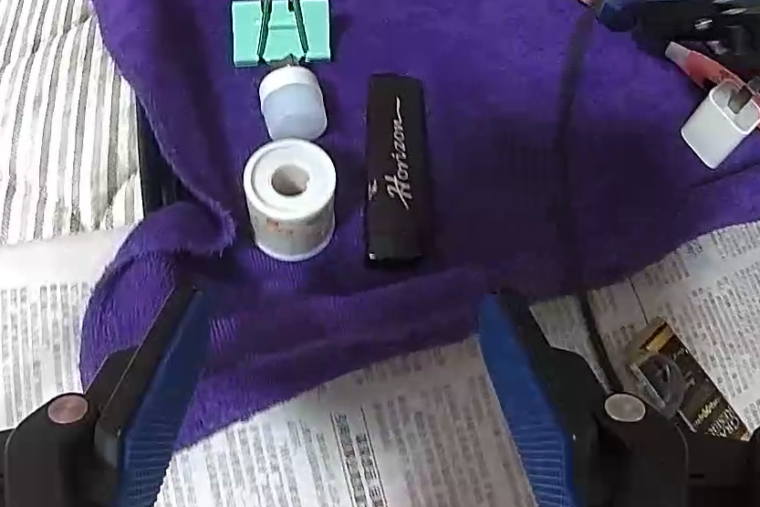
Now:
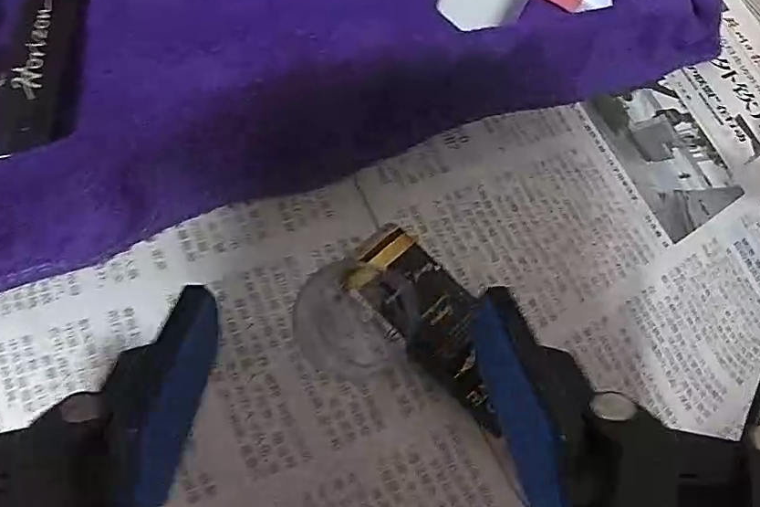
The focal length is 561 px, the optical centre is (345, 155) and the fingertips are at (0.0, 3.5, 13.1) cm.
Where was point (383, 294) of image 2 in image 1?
[655, 370]
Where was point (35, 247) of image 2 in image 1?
[423, 336]
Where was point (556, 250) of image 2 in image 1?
[751, 338]
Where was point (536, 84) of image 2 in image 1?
[750, 207]
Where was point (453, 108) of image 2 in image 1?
[696, 225]
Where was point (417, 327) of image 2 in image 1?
[674, 394]
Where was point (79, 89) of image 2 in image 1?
[436, 199]
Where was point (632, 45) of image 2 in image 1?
out of view
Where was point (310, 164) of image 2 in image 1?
[608, 271]
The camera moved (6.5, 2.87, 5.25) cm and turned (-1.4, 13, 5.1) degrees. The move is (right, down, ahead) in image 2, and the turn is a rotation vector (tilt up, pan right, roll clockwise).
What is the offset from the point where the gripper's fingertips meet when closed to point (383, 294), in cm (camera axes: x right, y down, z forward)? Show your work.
In image 1: (655, 370)
Lens distortion: too large to triangulate
Depth ≈ 13.5 cm
Right of the camera = (x - centre x) × depth / focal length = (383 - 345) × 13.5 / 561 = 0.9 cm
Down from the camera = (y - centre y) × depth / focal length = (294 - 155) × 13.5 / 561 = 3.3 cm
Offset = (right, down, depth) - fingertips = (0.9, 3.3, 13.5) - (0.0, 3.5, 13.1) = (0.9, -0.2, 0.4) cm
Between the fingers? yes
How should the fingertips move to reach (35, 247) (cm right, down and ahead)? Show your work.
In image 1: (423, 336)
Lens distortion: too large to triangulate
Depth ≈ 11.6 cm
Right of the camera ≈ -7.3 cm
Down from the camera ≈ 2.1 cm
Offset = (right, down, depth) - fingertips = (-7.3, 2.1, 11.6) - (0.0, 3.5, 13.1) = (-7.3, -1.4, -1.5) cm
Between the fingers? no
